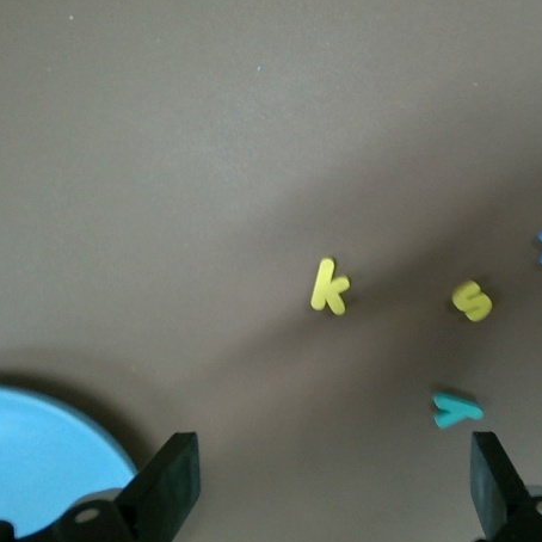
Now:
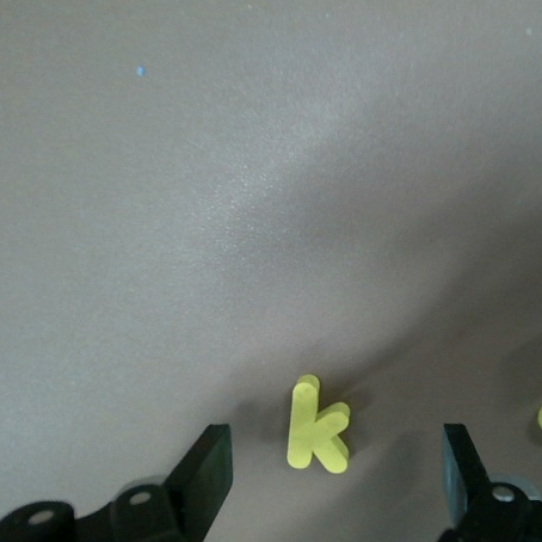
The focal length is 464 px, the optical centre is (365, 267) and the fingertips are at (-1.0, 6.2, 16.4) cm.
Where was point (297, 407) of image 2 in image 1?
[321, 273]
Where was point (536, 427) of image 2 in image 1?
[450, 302]
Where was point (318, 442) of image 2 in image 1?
[330, 295]
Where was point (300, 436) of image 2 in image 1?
[320, 290]
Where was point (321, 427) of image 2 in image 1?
[333, 286]
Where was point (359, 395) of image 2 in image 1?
[356, 273]
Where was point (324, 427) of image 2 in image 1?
[335, 286]
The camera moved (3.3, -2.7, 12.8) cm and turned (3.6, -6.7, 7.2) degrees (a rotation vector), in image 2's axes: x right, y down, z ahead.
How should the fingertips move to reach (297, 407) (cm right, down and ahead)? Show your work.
Match in image 1: (321, 273)
Lens distortion: small
Without the rotation = (321, 273) rotated by (-3.6, 6.7, -7.2) degrees = (378, 304)
Parallax in y = 304 - 407 = -103 px
Pixels from centre = 304 - 267 = 37 px
Depth = (focal length × move down - pixels from centre × move ahead) / parallax = (464 × (-2.7) - 37 × 12.8) / (-103) = (-1252.8 - 473.6) / (-103) = -1726.4 / (-103) = 16.8 cm
Right of the camera = (x - centre x) × depth / focal length = (297 - 365) × 16.8 / 464 = -2.5 cm
Down from the camera = (y - centre y) × depth / focal length = (407 - 267) × 16.8 / 464 = 5.1 cm
From the fingertips = (right, down, depth) - fingertips = (-2.5, 5.1, 16.8) - (-1.0, 6.2, 16.4) = (-1.5, -1.1, 0.4) cm
Between the fingers? maybe
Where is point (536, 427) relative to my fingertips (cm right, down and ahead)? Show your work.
Match in image 1: (450, 302)
Lens distortion: small
Without the rotation = (450, 302) rotated by (-3.6, 6.7, -7.2) degrees = (514, 318)
Parallax in y = 318 - 427 = -109 px
Pixels from centre = 318 - 267 = 51 px
Depth = (focal length × move down - pixels from centre × move ahead) / parallax = (464 × (-2.7) - 51 × 12.8) / (-109) = (-1252.8 - 652.8) / (-109) = -1905.6 / (-109) = 17.5 cm
Right of the camera = (x - centre x) × depth / focal length = (536 - 365) × 17.5 / 464 = 6.4 cm
Down from the camera = (y - centre y) × depth / focal length = (427 - 267) × 17.5 / 464 = 6.0 cm
From the fingertips = (right, down, depth) - fingertips = (6.4, 6.0, 17.5) - (-1.0, 6.2, 16.4) = (7.4, -0.2, 1.1) cm
Between the fingers? no
